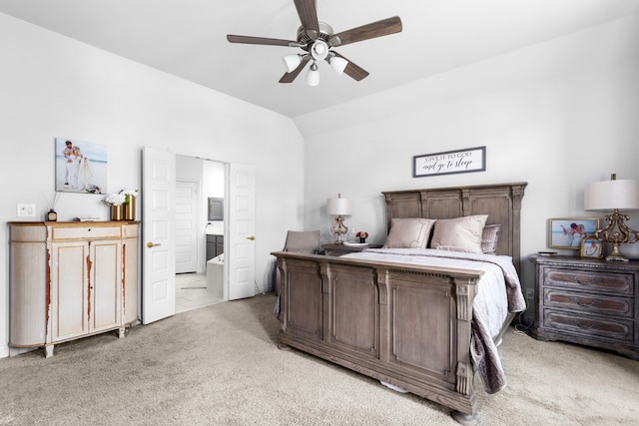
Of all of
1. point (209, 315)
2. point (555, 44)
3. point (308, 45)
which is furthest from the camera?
point (209, 315)

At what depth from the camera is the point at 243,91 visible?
440 cm

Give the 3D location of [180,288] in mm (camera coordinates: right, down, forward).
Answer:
(-2418, 1317, 5199)

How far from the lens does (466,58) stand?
3.44 m

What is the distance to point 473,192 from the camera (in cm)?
375

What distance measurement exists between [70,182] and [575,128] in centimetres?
534

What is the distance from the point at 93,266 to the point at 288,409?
7.70ft

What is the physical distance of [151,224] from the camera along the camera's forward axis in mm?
3586

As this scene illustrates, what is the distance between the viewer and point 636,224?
2.91 meters

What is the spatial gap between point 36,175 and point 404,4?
3.75m

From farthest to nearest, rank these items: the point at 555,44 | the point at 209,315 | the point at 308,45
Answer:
the point at 209,315, the point at 555,44, the point at 308,45

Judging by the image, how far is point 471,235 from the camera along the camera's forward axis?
10.9 ft

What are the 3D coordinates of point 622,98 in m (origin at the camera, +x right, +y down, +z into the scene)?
(3.03, -1.15, 2.99)

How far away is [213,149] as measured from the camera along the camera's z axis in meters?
4.40

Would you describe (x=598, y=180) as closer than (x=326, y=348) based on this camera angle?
No

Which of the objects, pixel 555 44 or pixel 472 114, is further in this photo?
pixel 472 114

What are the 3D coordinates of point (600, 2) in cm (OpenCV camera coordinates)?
(239, -179, 255)

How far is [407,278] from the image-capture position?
203 cm

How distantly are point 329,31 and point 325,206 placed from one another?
3397 millimetres

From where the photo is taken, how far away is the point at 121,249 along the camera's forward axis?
312 cm

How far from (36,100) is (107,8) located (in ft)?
3.73

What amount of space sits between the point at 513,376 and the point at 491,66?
323 cm
